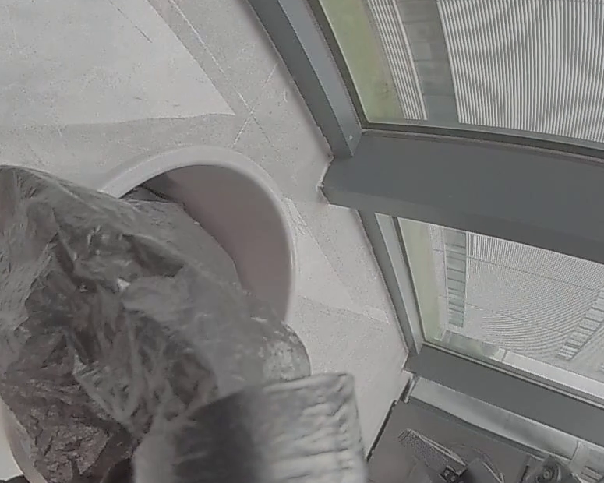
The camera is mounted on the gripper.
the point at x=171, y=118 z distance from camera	0.47 metres
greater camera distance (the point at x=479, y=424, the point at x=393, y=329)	the point at x=479, y=424
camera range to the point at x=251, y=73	0.59 metres
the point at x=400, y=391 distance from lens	2.21 metres
